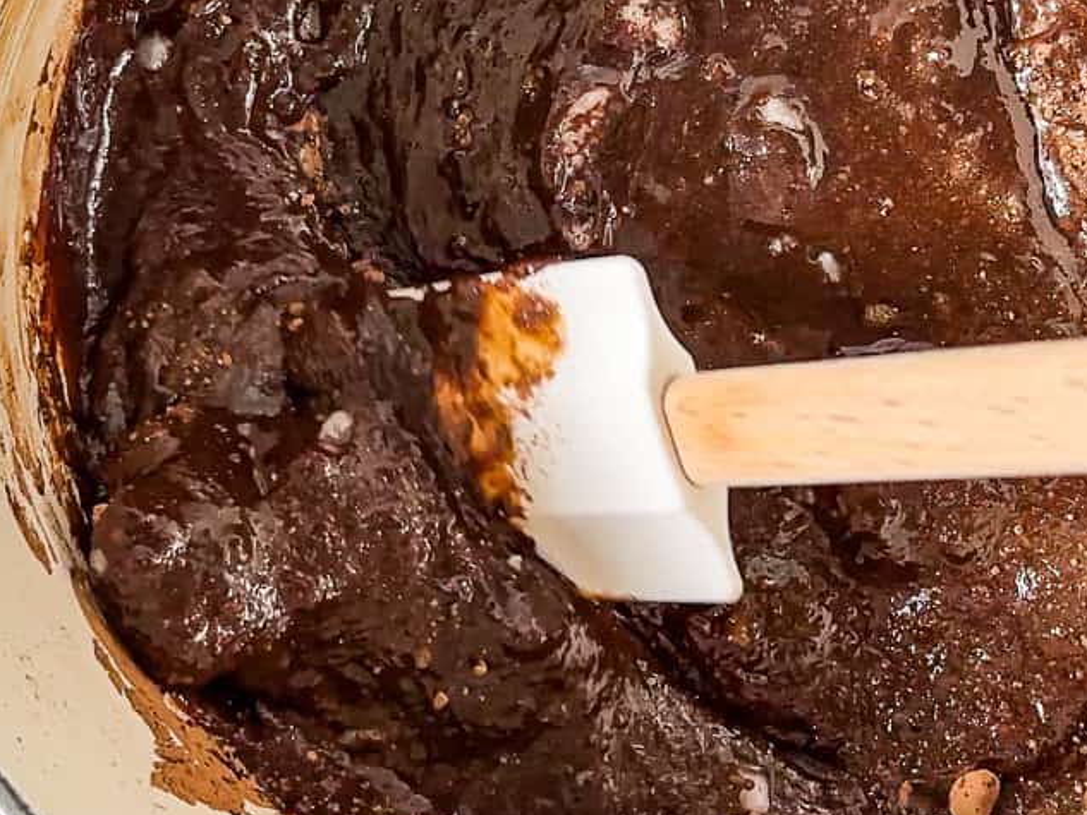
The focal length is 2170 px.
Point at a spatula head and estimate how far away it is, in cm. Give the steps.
Location: (613, 448)
Edges: (572, 263), (651, 601)
Span in the image = √((651 - 572)² + (601 - 263)²) = 347 px
Physical span ≈ 5.4 cm
Distance from the camera = focal length · physical span / span in the image = 2170 · 5.4 / 347 = 33.8 cm
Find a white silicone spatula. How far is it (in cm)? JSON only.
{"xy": [880, 422], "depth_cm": 28.7}
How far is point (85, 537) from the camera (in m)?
0.35
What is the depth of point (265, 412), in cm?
35.9
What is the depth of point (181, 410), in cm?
35.7
